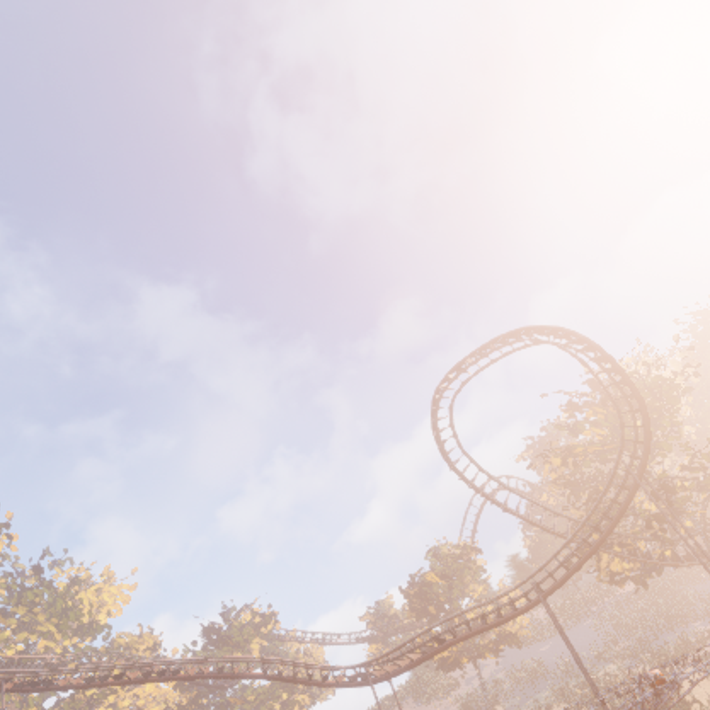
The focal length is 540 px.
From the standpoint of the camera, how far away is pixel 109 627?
57.5 meters

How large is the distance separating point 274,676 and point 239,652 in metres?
28.9

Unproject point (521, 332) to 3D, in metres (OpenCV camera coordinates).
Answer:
(10.23, -1.35, 34.48)

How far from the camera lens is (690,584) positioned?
220ft

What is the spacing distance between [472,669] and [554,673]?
21.4m

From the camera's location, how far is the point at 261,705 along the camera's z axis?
5391 cm

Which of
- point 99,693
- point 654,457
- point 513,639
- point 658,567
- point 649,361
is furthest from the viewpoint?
point 99,693

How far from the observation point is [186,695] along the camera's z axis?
58.8 metres

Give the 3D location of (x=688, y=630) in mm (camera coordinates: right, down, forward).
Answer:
(29439, 24525, 49181)

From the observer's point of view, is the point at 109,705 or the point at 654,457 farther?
the point at 109,705

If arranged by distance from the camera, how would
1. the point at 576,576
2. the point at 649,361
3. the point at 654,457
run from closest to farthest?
the point at 654,457, the point at 649,361, the point at 576,576

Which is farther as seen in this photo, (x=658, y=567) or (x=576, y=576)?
(x=576, y=576)

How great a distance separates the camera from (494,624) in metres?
29.0

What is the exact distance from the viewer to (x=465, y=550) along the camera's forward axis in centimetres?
5002

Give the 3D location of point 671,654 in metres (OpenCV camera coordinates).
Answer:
(24.05, 22.94, 42.22)

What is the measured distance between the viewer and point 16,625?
171 ft

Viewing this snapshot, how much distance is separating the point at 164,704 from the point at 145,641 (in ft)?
27.4

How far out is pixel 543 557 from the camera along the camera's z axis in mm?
76370

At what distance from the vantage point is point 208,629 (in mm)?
60690

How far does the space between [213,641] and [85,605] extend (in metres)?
16.4

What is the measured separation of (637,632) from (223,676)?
142ft

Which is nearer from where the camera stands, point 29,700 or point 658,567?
point 658,567

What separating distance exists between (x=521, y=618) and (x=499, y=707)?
13.3 m
